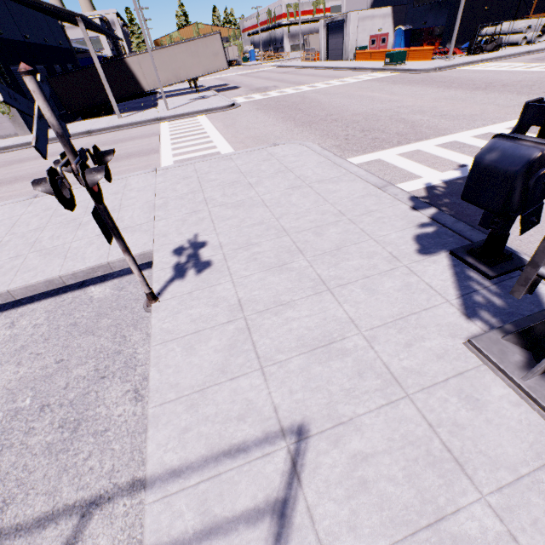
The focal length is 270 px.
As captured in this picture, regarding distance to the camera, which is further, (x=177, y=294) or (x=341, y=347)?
(x=177, y=294)

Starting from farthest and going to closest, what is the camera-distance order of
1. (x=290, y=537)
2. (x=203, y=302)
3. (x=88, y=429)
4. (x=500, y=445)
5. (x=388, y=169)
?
(x=388, y=169) > (x=203, y=302) > (x=88, y=429) > (x=500, y=445) > (x=290, y=537)

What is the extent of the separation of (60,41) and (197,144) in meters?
33.2

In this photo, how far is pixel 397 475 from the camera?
2.18m

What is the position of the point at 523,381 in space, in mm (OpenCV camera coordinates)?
(2326, 1015, 2527)

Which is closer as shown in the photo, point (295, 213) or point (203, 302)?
point (203, 302)

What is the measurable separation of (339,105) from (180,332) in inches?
654

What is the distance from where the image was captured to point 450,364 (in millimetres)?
2842

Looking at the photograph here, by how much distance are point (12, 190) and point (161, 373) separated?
1163 centimetres

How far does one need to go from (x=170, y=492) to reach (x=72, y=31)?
73417 millimetres

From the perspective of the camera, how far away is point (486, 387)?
262 cm

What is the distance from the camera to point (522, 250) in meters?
4.45

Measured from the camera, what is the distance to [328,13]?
6750cm

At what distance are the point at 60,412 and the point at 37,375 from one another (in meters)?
0.92

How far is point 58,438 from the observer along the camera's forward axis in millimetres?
2920

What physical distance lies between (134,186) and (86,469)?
24.5 feet

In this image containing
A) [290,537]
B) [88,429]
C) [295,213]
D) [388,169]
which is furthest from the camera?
[388,169]

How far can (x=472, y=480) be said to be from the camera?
2.11 metres

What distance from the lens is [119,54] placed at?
57000 mm

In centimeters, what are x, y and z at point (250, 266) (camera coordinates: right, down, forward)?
(-36, -11, 451)

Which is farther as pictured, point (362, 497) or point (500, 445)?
point (500, 445)

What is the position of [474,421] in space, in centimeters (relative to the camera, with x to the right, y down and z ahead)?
(179, 132, 242)

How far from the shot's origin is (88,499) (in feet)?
8.04
